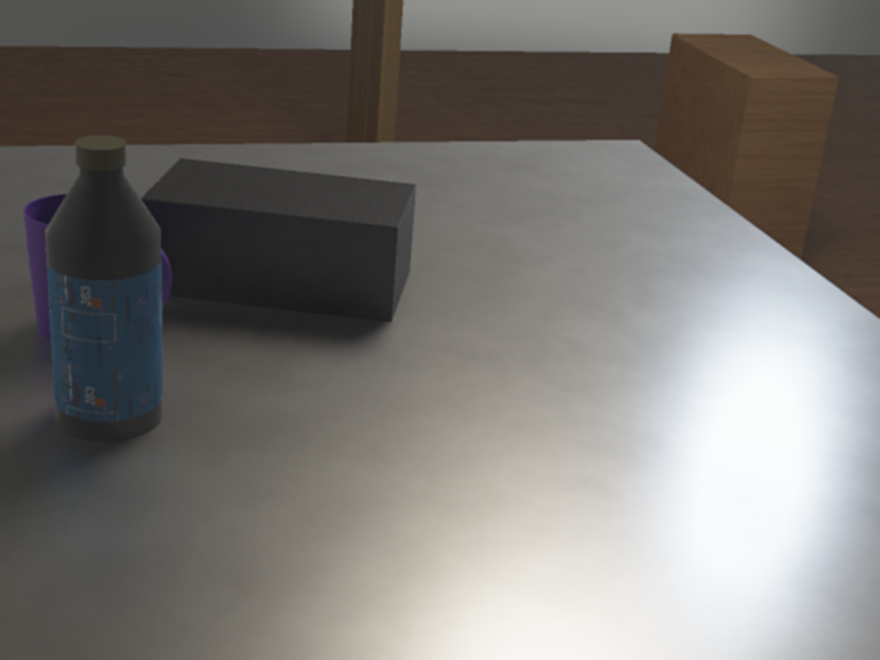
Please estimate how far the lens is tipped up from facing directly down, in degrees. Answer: 65
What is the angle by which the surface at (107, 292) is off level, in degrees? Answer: 90
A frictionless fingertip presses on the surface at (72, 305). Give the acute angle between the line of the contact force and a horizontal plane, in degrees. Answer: 0
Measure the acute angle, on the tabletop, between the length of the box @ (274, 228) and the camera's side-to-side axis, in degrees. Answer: 7
